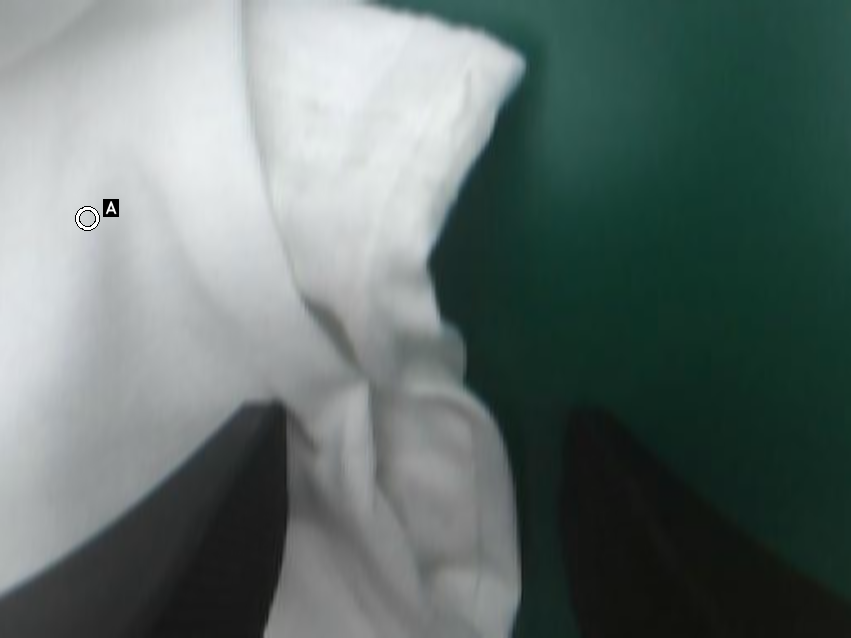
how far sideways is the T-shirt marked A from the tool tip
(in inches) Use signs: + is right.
-2
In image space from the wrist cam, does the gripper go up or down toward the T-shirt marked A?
up
